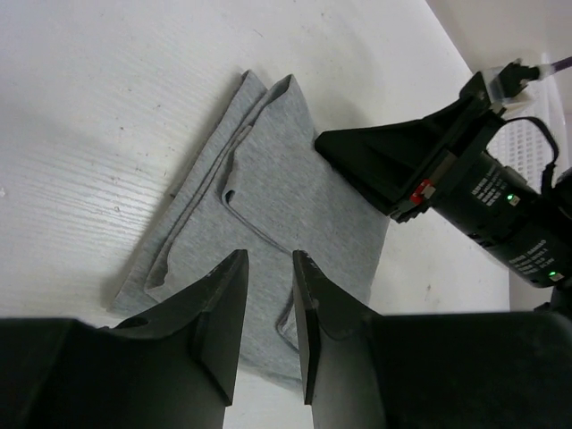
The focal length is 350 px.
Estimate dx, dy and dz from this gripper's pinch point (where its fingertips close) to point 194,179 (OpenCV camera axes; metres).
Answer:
(-0.047, -0.041, 0.062)

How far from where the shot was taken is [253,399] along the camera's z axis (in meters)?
0.24

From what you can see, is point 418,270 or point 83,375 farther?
point 418,270

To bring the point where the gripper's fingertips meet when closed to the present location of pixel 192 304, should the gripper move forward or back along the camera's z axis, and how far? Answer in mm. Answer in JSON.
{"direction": "back", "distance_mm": 61}

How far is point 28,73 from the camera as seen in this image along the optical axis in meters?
0.17

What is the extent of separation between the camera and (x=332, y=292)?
0.10m

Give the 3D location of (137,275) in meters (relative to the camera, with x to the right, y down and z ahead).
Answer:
(-0.077, 0.030, 0.188)

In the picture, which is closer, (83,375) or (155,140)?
(83,375)

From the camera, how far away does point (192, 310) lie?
0.276 feet

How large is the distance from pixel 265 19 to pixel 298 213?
161 mm

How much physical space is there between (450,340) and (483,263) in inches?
26.26

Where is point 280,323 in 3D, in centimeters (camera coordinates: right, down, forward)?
(0.1, 7.2, 24.1)

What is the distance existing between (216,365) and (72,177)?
0.449 feet

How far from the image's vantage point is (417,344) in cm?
3.2

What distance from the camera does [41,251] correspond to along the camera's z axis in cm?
16.3

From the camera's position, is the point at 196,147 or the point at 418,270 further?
the point at 418,270

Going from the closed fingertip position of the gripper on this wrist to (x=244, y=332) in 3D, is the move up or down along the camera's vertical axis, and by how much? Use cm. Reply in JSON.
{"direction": "down", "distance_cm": 5.6}

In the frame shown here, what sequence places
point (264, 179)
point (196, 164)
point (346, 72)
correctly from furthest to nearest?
point (346, 72) → point (264, 179) → point (196, 164)

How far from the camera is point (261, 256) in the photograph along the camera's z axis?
0.783ft

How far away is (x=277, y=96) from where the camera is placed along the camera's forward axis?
25.8 cm

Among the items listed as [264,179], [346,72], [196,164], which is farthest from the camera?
[346,72]

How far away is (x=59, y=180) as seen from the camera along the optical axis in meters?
0.17

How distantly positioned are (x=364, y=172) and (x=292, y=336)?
0.13 meters

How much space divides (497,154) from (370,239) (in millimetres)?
464

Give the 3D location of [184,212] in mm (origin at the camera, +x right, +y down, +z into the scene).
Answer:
(-56, -4, 208)

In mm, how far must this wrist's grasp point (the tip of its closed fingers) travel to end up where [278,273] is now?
100

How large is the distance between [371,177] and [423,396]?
9.59 inches
